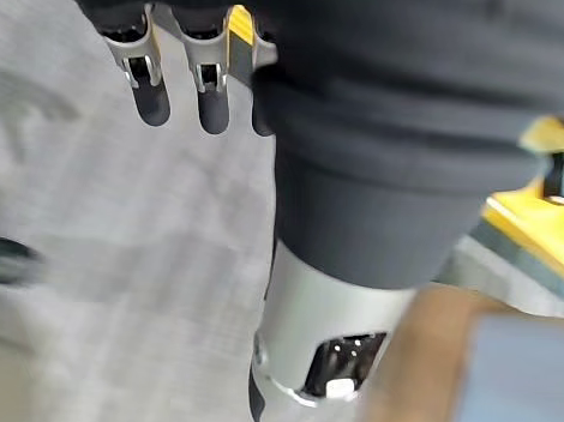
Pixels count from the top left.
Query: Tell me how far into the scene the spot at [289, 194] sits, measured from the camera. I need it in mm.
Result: 78 millimetres.
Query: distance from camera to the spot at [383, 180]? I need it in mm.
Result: 61 millimetres.
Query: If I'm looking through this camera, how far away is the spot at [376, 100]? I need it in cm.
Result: 5.5 centimetres.
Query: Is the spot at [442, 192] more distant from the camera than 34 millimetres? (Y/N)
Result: Y.
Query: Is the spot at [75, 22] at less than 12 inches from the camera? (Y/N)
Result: N.
